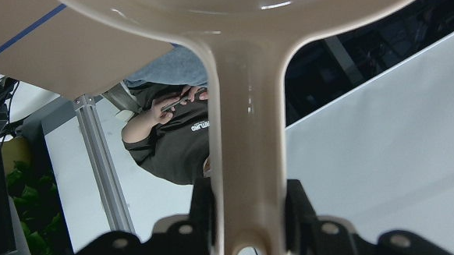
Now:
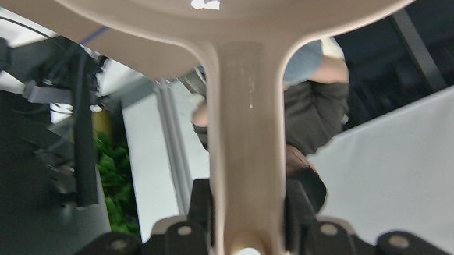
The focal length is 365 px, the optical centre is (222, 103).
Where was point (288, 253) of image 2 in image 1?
moved
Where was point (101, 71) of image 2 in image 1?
[10, 96]
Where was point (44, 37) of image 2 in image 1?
out of view
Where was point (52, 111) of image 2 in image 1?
out of view
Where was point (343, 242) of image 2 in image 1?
on the gripper
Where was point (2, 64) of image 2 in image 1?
out of view
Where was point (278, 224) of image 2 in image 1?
moved
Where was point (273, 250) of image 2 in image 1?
moved
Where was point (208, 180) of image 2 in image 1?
on the gripper
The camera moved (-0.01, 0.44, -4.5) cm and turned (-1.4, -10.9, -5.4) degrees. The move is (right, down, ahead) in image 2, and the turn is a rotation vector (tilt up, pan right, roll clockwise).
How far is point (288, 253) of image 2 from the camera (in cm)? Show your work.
Same point in image 1: it moved, so can't triangulate
Depth ≈ 14.0 cm
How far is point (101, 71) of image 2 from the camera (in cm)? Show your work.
Same point in image 1: (10, 96)
Lens distortion: small
Corrected for the turn = (10, 96) rotated by (1.4, 10.9, 5.4) degrees = (96, 73)
Disparity in x = 96 − 101 = -5 px, too small to triangulate
Depth ≈ 83.4 cm
